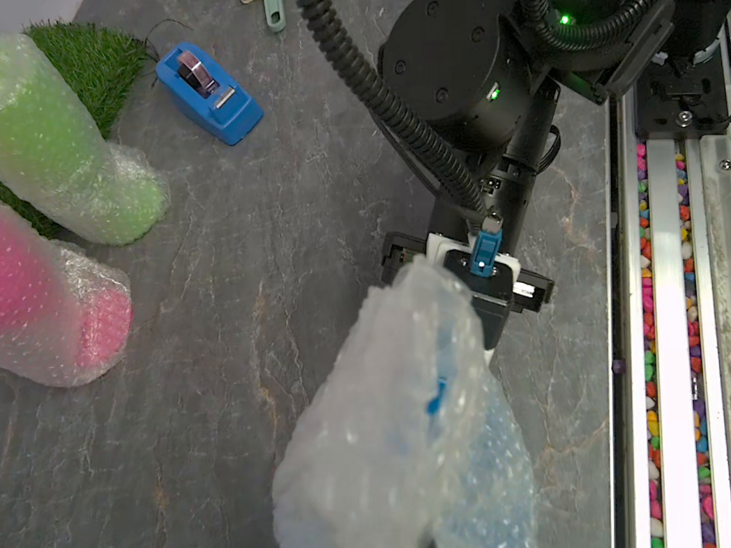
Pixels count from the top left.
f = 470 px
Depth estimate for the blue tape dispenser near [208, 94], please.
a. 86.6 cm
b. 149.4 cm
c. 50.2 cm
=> c.
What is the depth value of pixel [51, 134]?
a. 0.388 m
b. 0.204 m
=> a.
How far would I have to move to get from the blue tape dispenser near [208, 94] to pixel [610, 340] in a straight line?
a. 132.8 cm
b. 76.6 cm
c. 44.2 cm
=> c.
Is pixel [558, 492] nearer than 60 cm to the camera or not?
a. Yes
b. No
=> a.
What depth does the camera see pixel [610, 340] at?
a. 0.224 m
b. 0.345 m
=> b.
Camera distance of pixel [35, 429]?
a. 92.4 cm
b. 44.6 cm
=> b.
